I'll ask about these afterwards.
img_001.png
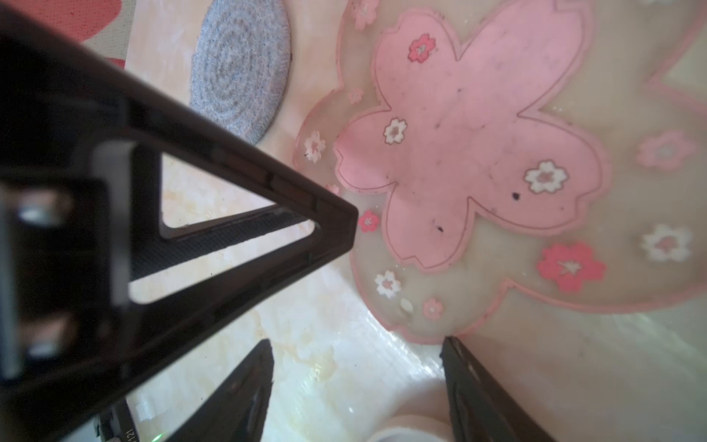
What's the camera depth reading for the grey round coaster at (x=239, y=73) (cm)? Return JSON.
{"value_cm": 15.7}
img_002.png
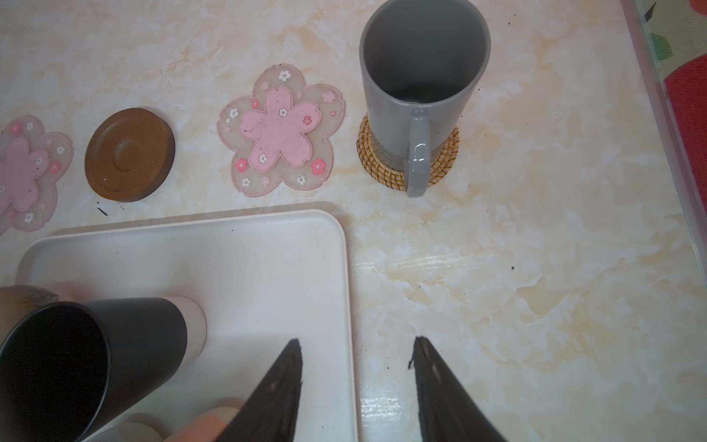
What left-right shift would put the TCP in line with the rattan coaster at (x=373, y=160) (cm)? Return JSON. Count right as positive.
{"right_cm": 2.1}
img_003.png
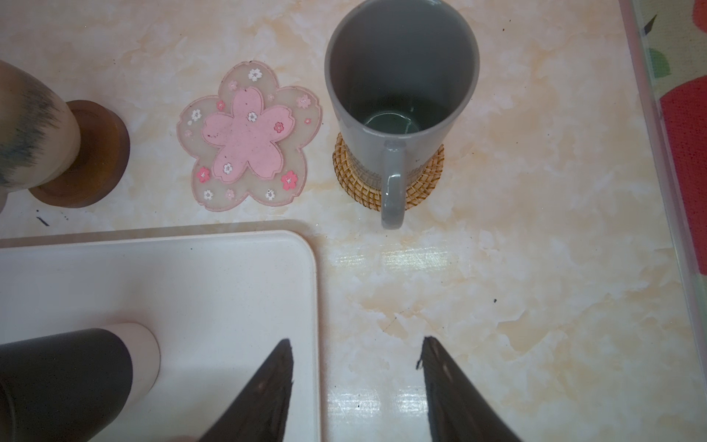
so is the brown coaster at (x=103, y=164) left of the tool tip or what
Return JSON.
{"value": true}
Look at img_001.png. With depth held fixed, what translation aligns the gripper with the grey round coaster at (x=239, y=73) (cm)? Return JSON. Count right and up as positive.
{"right_cm": -7.2, "up_cm": 9.0}
